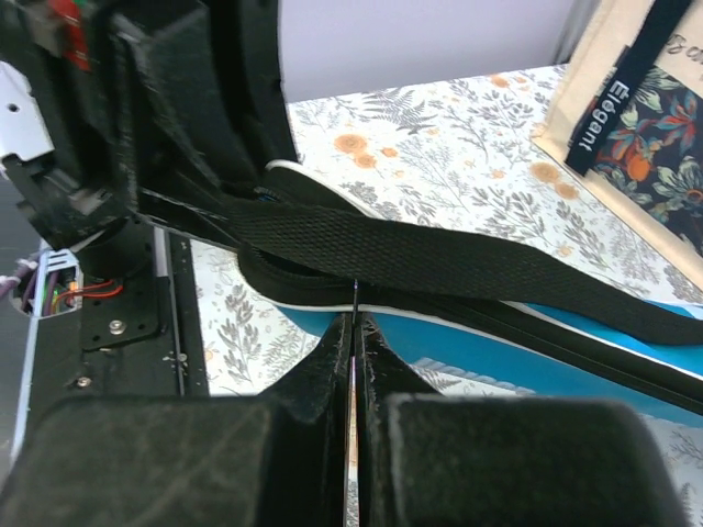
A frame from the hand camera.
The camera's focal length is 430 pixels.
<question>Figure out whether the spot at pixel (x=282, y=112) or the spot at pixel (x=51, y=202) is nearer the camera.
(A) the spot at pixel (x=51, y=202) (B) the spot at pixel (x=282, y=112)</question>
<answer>B</answer>
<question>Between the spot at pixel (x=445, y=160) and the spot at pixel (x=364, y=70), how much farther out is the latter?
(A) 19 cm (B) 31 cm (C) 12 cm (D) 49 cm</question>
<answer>C</answer>
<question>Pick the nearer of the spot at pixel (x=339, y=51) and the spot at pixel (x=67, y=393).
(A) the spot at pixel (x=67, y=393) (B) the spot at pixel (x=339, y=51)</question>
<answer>A</answer>
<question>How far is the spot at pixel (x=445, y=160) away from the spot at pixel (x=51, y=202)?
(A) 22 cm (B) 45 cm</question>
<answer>B</answer>
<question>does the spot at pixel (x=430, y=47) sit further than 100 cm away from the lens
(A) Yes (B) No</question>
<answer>B</answer>
